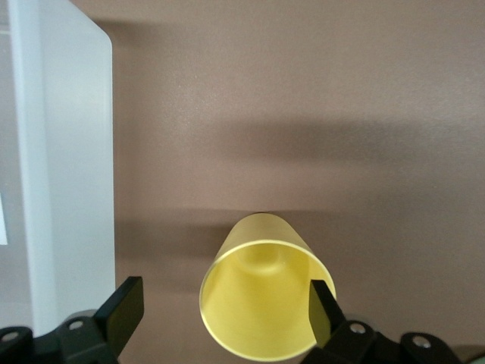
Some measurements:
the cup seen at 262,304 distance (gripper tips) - 62 mm
